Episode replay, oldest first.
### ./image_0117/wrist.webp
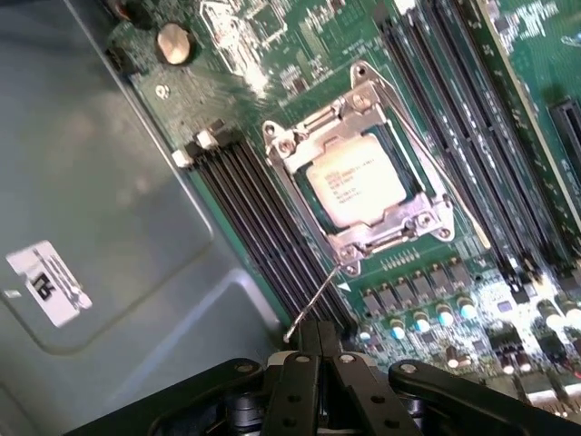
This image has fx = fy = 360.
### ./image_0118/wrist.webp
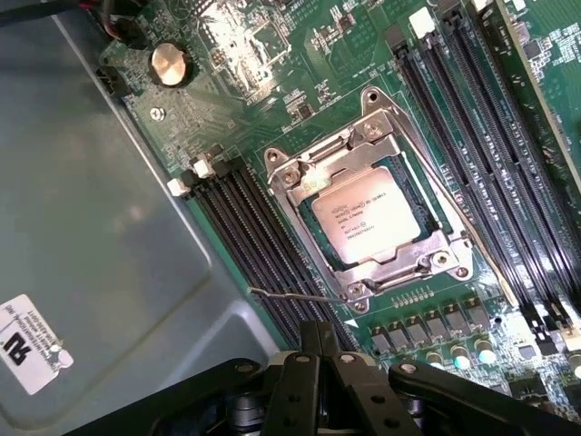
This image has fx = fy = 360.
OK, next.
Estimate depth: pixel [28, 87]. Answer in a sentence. Its depth is about 15.8 cm.
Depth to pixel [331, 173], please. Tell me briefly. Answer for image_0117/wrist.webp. Approximately 19.0 cm.
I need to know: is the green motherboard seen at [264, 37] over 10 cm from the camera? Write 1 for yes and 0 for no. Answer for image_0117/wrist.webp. 1
